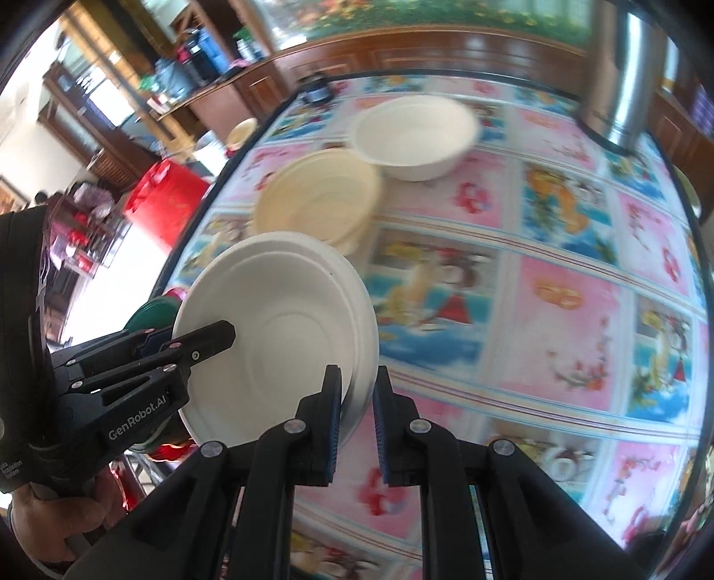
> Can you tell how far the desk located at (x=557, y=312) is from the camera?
The depth is 19.6 cm.
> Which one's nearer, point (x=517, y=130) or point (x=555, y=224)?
The nearer one is point (x=555, y=224).
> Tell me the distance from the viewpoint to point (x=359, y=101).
It's about 40.5 cm away.
